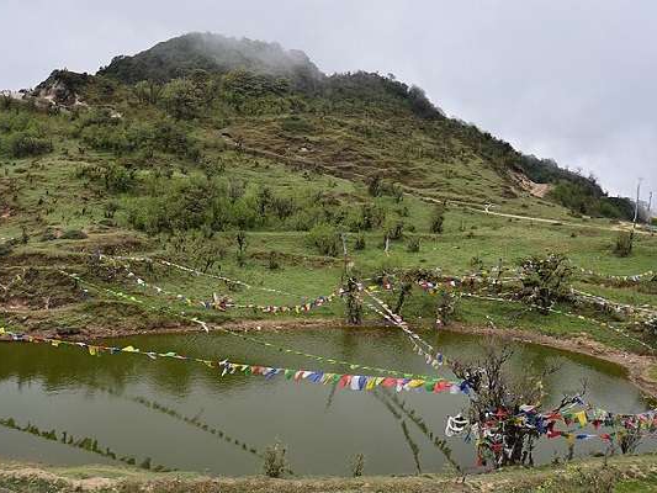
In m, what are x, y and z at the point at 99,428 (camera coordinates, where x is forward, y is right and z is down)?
(20.40, -7.32, 5.81)

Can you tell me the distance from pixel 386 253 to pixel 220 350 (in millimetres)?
18224

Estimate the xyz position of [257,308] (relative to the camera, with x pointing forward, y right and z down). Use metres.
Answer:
(34.21, -3.85, 3.35)

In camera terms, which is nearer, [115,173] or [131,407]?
[131,407]

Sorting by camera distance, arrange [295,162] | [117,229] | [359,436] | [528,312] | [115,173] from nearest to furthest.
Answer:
[359,436], [528,312], [117,229], [115,173], [295,162]

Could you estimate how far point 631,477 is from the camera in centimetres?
1568

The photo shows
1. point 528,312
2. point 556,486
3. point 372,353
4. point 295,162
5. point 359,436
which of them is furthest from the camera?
point 295,162

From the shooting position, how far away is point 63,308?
104 feet

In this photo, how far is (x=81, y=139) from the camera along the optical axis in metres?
65.2

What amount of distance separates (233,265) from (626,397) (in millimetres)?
23956

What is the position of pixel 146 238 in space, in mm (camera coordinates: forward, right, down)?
(40465, -11573, -509)

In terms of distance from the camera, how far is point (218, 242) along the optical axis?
4297 centimetres

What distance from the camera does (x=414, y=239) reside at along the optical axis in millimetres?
48749

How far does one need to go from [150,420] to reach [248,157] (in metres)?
53.7

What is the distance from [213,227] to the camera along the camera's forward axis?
46.6m

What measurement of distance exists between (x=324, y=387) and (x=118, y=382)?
7.88 meters

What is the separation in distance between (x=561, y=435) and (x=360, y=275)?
22127 mm

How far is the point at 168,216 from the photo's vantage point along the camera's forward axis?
45.1m

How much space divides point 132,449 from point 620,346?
2455 cm

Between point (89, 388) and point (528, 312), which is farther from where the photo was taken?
point (528, 312)

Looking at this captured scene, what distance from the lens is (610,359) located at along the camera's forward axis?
3102cm

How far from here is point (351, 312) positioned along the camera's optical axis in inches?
1359

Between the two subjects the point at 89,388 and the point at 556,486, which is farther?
the point at 89,388
